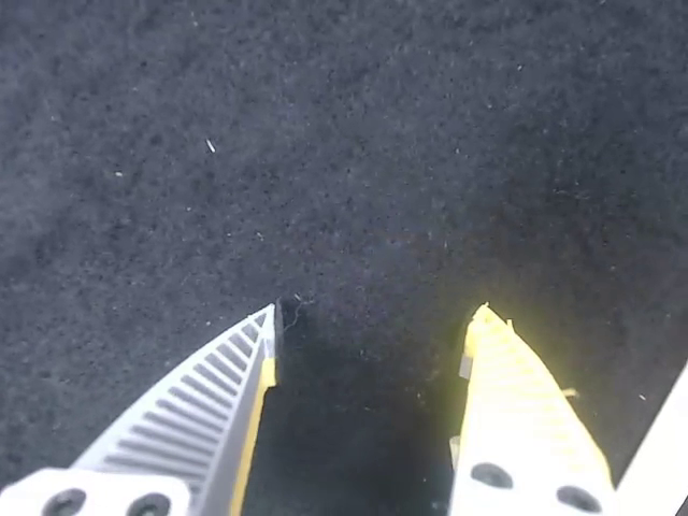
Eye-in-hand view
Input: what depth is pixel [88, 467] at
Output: Around 7.3 cm.
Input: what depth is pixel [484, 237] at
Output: Around 12.9 cm.
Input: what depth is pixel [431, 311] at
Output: Around 13.0 cm.
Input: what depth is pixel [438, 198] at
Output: Around 12.7 cm.
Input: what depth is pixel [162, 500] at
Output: Around 6.7 cm.
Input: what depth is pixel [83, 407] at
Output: Around 12.4 cm.
